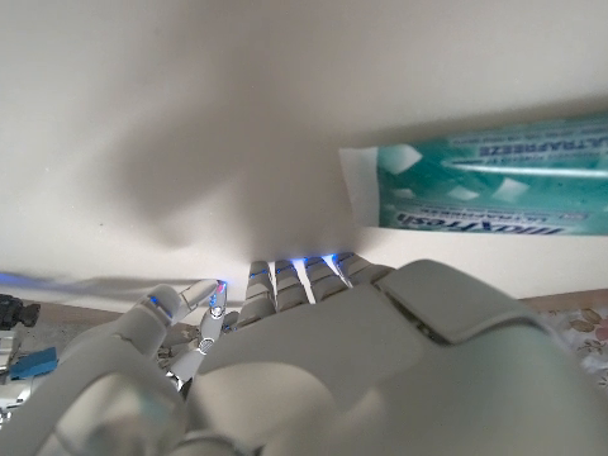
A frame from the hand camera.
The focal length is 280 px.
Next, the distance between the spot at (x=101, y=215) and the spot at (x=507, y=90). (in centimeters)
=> around 14.5 cm
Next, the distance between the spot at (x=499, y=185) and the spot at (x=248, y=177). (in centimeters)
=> around 7.1 cm
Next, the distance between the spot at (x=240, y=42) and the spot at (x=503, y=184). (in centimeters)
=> around 6.9 cm
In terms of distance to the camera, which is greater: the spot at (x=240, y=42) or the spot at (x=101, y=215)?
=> the spot at (x=101, y=215)
